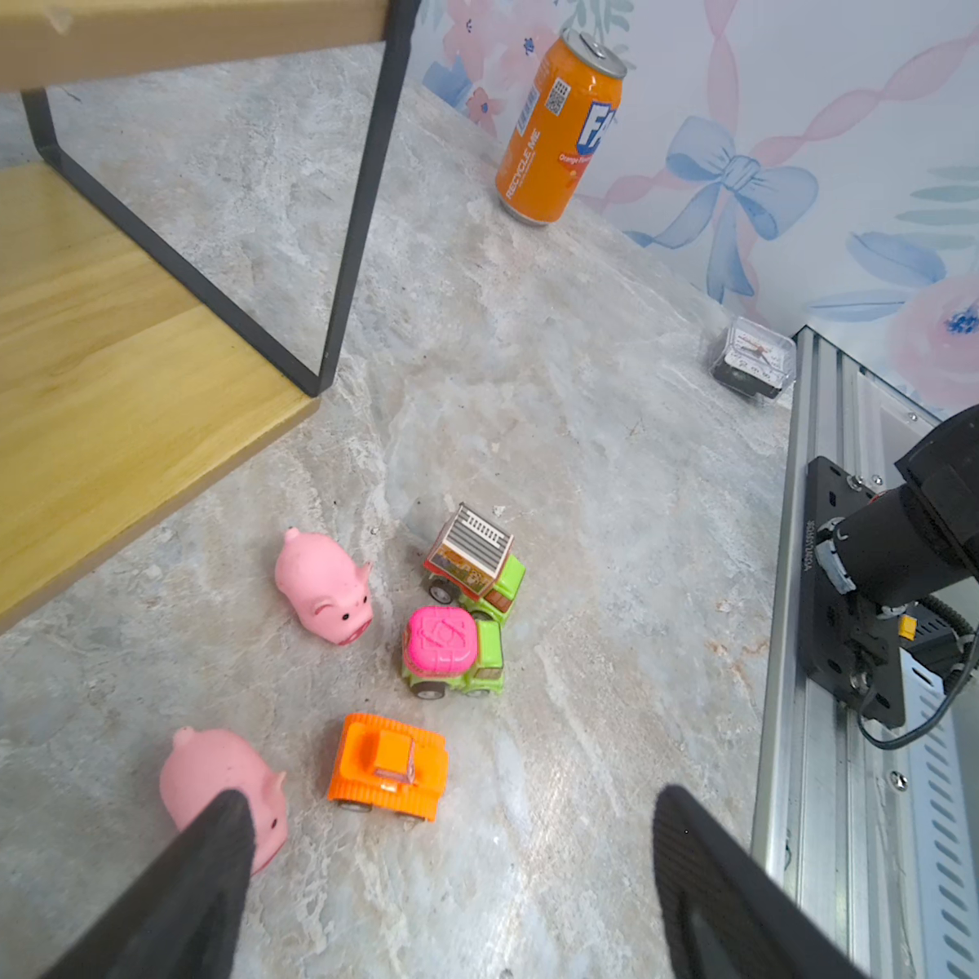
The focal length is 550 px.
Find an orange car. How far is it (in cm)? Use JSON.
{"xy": [387, 764], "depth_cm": 19.1}
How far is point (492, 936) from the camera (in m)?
0.206
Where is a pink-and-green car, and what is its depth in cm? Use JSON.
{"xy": [450, 649], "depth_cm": 22.0}
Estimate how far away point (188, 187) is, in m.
0.349
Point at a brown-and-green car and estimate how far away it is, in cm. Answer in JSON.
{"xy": [475, 564], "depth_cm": 24.1}
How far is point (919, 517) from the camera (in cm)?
33.0
